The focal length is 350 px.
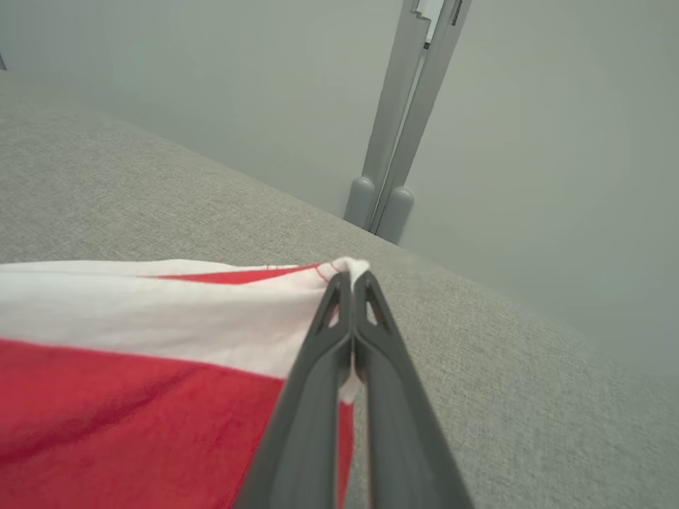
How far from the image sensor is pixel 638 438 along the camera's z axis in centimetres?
19.7

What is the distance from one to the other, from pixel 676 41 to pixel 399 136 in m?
0.312

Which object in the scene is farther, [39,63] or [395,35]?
[39,63]

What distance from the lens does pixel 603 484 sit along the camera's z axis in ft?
0.559

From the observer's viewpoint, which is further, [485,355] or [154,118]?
[154,118]

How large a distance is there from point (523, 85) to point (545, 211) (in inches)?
6.82

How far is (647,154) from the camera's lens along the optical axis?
1.312ft

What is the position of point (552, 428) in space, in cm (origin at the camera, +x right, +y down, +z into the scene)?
(11.7, 9.5, 18.8)

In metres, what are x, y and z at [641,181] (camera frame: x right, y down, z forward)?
(0.372, -0.090, 0.417)

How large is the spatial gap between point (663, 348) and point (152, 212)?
0.711 meters

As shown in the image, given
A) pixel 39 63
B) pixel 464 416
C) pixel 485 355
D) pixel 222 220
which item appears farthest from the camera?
pixel 39 63

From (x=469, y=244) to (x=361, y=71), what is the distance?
1.010 feet

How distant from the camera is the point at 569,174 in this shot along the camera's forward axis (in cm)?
44.6

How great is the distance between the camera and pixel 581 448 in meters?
0.183

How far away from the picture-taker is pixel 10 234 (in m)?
0.201

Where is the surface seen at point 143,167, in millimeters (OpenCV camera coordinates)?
(-162, -72, 285)

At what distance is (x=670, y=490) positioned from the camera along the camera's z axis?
6.91 inches

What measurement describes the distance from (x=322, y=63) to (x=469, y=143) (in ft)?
0.769

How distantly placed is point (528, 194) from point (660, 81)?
0.179 m

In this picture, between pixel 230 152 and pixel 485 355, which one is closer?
pixel 485 355

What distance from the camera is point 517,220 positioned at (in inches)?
19.89

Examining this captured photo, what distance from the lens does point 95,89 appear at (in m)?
0.672

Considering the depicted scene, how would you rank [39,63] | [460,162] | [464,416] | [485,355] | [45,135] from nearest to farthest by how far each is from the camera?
[464,416]
[485,355]
[45,135]
[460,162]
[39,63]
